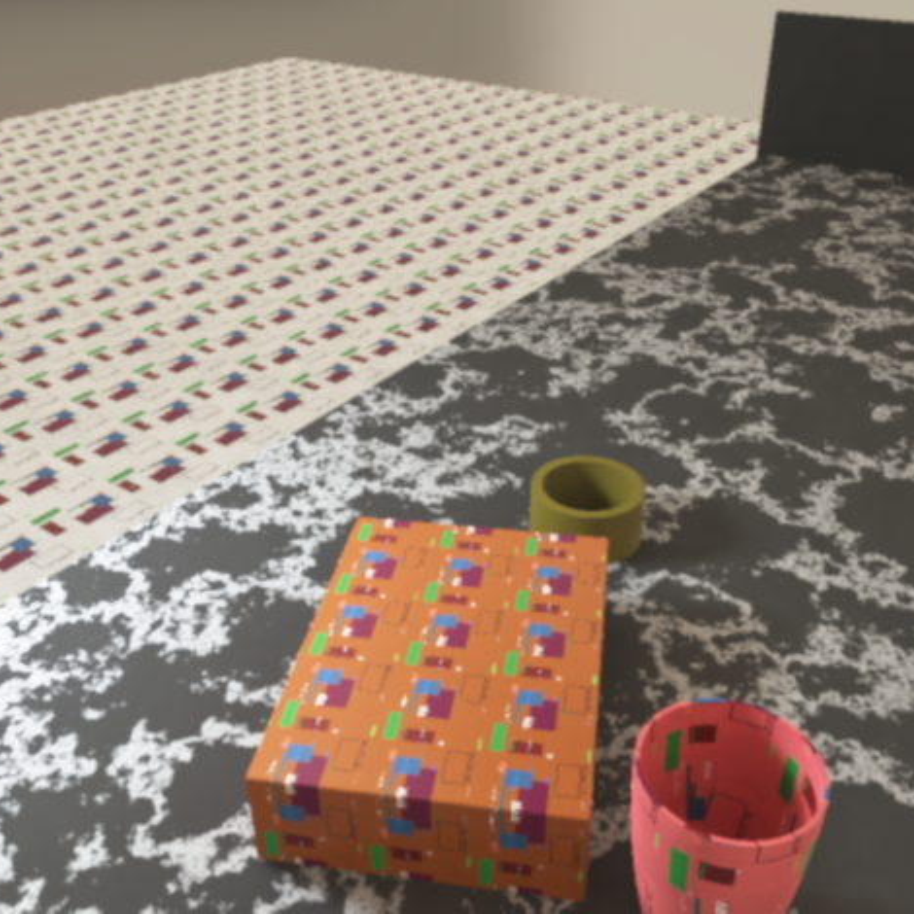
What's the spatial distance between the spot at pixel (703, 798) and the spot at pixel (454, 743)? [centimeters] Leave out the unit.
14.1

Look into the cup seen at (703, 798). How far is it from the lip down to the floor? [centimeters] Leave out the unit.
11.8

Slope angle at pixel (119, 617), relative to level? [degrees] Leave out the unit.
0

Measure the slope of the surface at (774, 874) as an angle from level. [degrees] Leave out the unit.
87

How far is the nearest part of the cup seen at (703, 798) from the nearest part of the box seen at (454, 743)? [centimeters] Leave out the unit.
2.1

